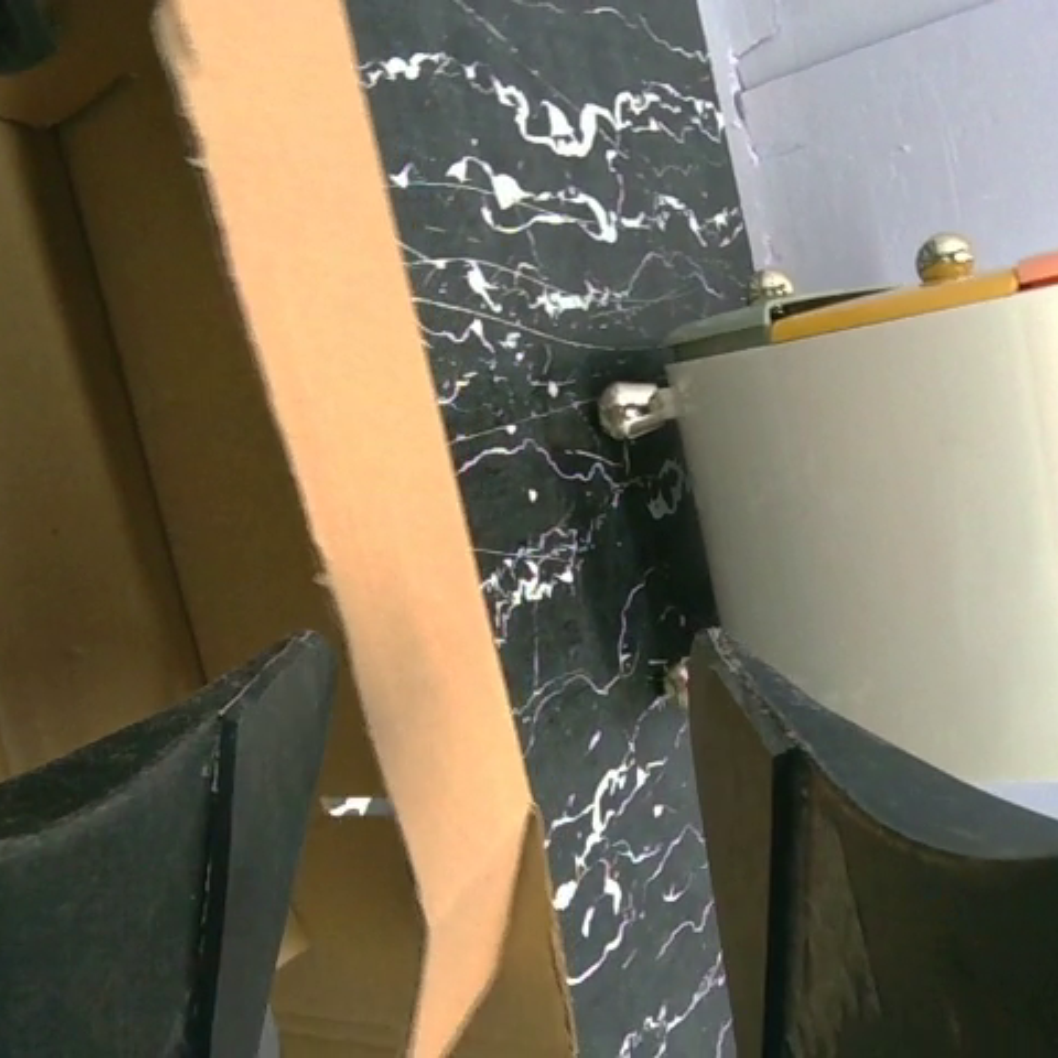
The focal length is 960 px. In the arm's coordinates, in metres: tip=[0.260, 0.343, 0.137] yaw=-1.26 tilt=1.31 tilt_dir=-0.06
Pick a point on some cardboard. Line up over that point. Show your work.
Cardboard: at (36, 457)
Going straight down, the gripper lands at: (377, 665)
Gap right in the picture ~ -0.020 m
Gap up in the picture ~ 0.052 m
Picture right, in the arm's axes = (cos(yaw), sin(yaw)) = (cos(-1.26), sin(-1.26)) = (0.306, -0.952)
Picture up, in the arm's axes = (-sin(yaw), cos(yaw)) = (0.952, 0.306)
Move = gap right * picture right + gap up * picture up = -0.020 * (0.306, -0.952) + 0.052 * (0.952, 0.306) = (0.043, 0.035) m
Target = tip + move = (0.260, 0.343) + (0.043, 0.035) = (0.303, 0.378) m
Distance to move = sqrt(0.043**2 + 0.035**2) = 0.055 m
Lined up before the move (within 0.02 m)? 0.055 >= 0.02, so no
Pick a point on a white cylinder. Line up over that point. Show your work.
White cylinder: at (1010, 474)
Going straight down, the gripper lands at: (377, 665)
Gap right in the picture ~ 0.201 m
Gap up in the picture ~ 0.072 m
Picture right, in the arm's axes = (cos(yaw), sin(yaw)) = (cos(-1.26), sin(-1.26)) = (0.306, -0.952)
Picture up, in the arm's axes = (-sin(yaw), cos(yaw)) = (0.952, 0.306)
Move = gap right * picture right + gap up * picture up = 0.201 * (0.306, -0.952) + 0.072 * (0.952, 0.306) = (0.130, -0.169) m
Target = tip + move = (0.260, 0.343) + (0.130, -0.169) = (0.390, 0.174) m
Distance to move = sqrt(0.130**2 + (-0.169)**2) = 0.213 m
Lined up before the move (within 0.02 m)? 0.213 >= 0.02, so no
